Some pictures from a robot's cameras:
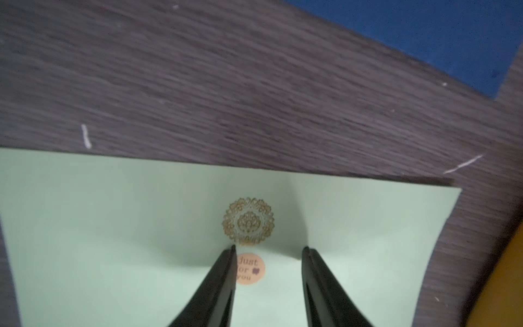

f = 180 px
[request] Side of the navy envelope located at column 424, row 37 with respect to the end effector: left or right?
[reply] right
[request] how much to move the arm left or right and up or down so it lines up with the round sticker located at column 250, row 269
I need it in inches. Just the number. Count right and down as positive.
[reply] -0.3, 0.3
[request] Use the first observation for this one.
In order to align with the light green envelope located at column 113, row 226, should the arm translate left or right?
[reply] left
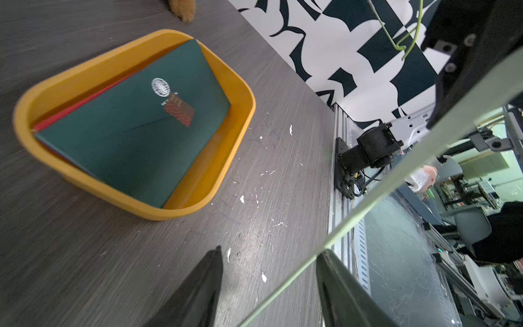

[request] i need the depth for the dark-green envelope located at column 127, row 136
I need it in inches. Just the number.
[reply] 6.9
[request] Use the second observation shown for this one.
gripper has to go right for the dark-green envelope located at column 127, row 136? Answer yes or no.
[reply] no
